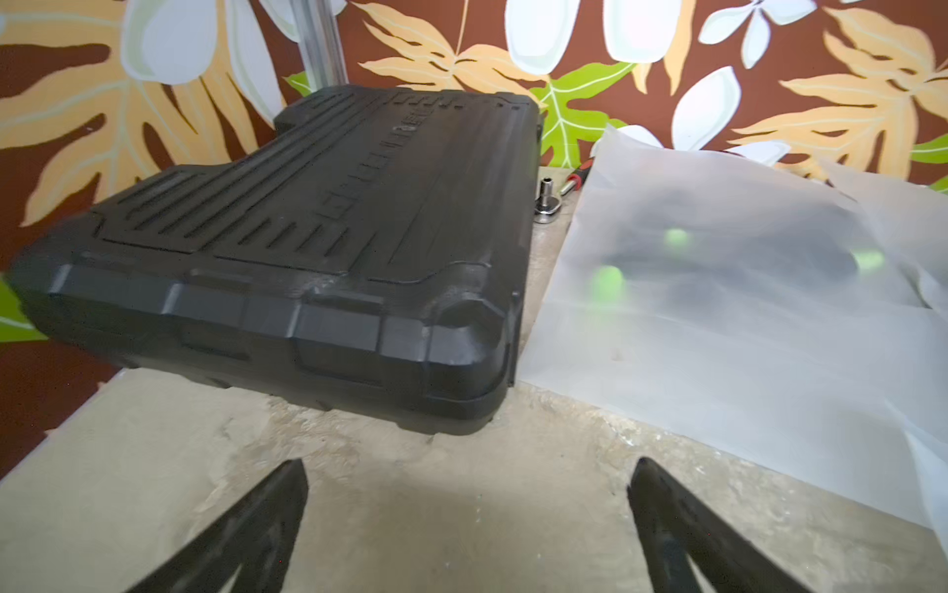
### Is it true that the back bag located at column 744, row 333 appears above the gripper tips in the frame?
yep

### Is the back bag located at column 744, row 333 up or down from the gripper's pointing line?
down

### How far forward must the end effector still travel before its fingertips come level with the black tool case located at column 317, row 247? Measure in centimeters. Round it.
10

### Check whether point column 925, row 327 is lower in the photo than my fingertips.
nope

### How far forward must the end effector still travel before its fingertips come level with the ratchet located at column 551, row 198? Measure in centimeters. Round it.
28

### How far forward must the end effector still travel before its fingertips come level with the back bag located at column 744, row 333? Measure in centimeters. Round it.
12

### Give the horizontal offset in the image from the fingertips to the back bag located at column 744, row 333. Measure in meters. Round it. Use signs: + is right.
+0.18

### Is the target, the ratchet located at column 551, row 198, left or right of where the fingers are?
right

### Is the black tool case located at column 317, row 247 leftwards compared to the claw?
yep

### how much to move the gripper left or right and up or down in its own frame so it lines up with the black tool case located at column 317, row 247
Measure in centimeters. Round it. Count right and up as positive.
-8, +3

